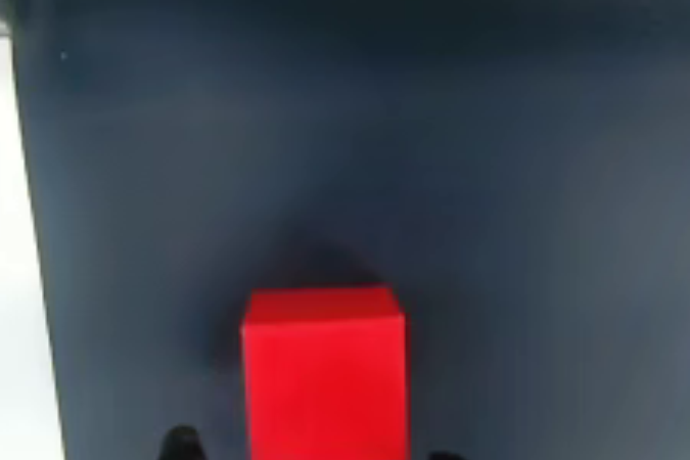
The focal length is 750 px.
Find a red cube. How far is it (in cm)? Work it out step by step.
Location: (323, 381)
Edge pixels: (247, 384), (404, 378)
Apparent size = sqrt((404 - 247)^2 + (384 - 378)^2) = 157 px
Actual size ≈ 3.0 cm
Distance = focal length * actual size / apparent size = 750 * 3.0 / 157 = 14.3 cm
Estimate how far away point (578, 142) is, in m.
0.181
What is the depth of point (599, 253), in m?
0.183
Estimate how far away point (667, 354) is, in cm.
18.6
